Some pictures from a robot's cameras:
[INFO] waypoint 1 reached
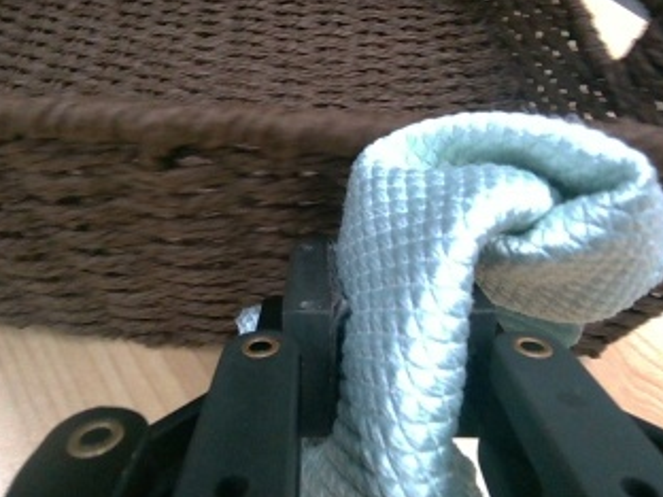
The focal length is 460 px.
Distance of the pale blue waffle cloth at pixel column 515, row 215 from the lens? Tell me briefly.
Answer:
75 millimeters.
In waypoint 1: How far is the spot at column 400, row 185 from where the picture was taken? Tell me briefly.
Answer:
Maybe 77 millimeters.
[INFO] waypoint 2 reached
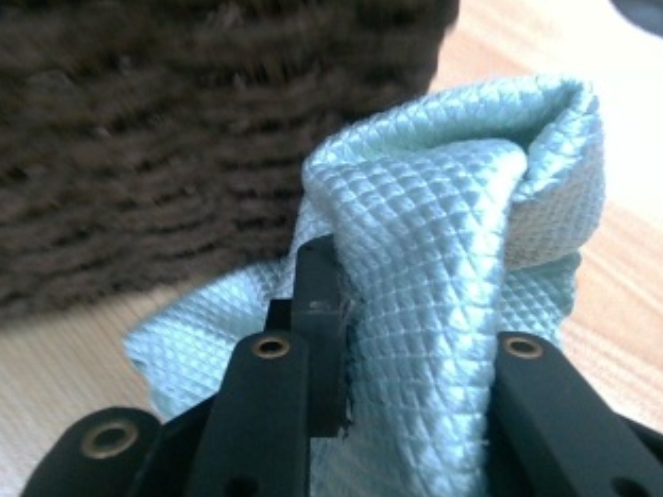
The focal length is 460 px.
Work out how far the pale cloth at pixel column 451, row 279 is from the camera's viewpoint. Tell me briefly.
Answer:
68 millimeters or so.
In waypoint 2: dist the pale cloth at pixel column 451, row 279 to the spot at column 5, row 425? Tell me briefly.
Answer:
roughly 125 millimeters
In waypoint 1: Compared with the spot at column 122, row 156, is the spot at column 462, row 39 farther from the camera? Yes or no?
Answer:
Yes.
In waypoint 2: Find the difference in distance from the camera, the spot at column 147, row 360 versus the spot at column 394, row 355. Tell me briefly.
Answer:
Just about 32 millimeters.
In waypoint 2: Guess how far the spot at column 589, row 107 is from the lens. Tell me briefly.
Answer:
72 millimeters or so.
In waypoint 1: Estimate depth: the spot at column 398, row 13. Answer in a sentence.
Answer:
Its depth is about 307 millimeters.
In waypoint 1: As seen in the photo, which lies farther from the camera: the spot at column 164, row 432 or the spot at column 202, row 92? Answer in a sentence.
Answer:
The spot at column 202, row 92 is more distant.
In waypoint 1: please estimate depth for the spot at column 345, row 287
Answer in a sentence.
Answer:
Its depth is about 81 millimeters.
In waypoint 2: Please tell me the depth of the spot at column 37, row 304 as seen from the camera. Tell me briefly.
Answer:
Approximately 123 millimeters.
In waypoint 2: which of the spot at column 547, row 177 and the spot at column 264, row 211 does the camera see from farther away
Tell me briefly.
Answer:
the spot at column 264, row 211
